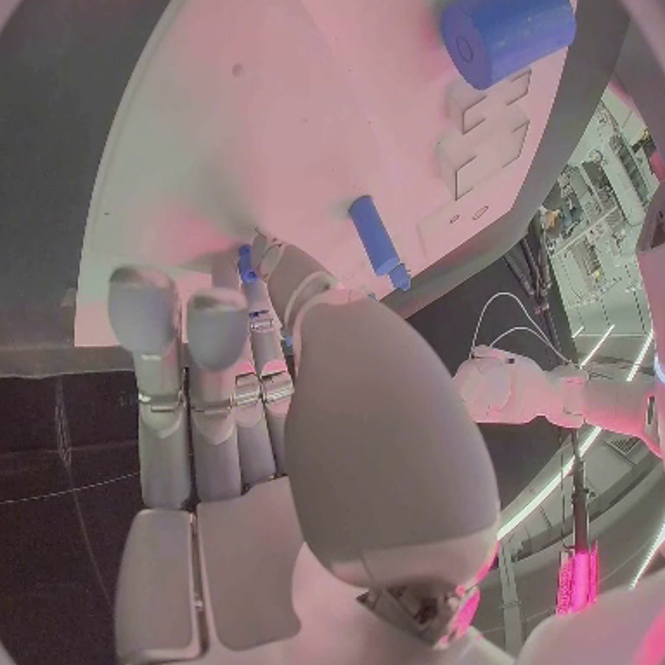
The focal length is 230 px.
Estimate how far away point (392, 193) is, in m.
0.155
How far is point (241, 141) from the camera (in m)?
0.084
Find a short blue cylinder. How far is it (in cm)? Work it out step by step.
Pixel: (369, 227)
Edges: (358, 198), (389, 270)
Apparent span = √((389 - 358)² + (270 - 198)²) = 78 px
Actual span ≈ 4.1 cm
Depth = focal length × actual span / apparent span = 230 × 4.1 / 78 = 12.1 cm
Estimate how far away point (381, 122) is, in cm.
10.1
